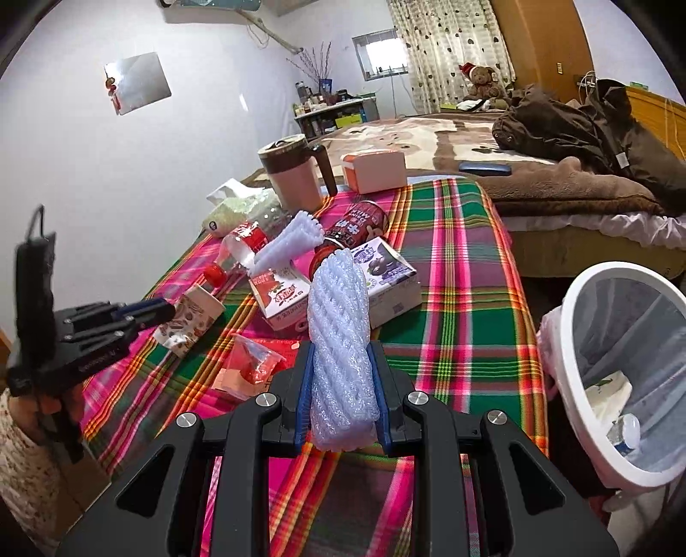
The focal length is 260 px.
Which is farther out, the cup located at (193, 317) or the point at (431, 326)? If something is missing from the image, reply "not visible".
the cup located at (193, 317)

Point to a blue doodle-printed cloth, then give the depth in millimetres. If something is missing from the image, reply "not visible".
not visible

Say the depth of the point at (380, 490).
117 mm

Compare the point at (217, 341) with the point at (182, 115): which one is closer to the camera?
the point at (217, 341)

